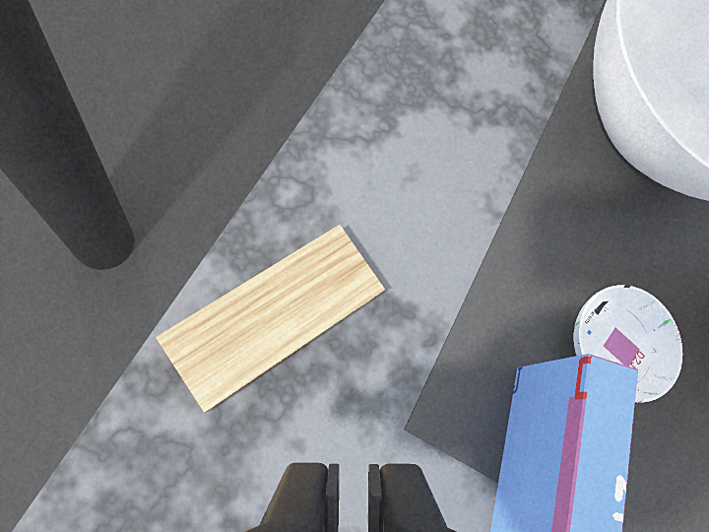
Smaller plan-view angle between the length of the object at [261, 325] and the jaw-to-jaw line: 36°
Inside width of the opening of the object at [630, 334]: 48 millimetres
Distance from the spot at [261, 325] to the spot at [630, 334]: 166 millimetres
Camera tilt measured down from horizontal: 70°
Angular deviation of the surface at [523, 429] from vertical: 0°
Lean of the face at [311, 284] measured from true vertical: 90°
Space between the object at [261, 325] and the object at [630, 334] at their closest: 84 millimetres
